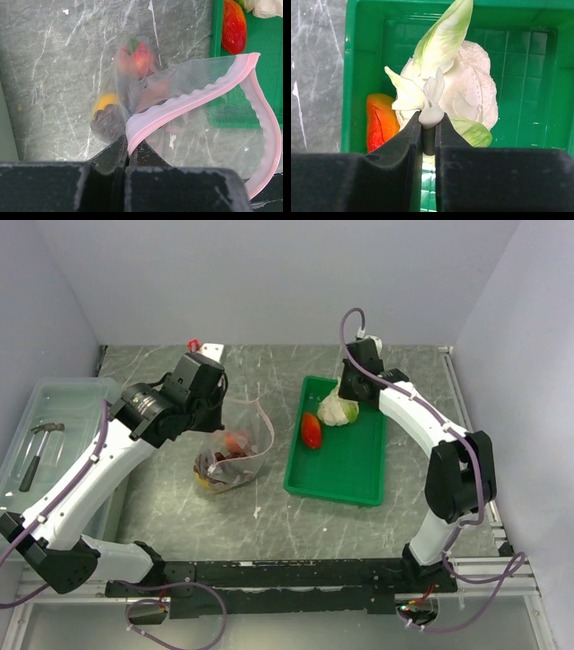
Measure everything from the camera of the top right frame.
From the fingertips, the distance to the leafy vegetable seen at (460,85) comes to 4.3 centimetres.
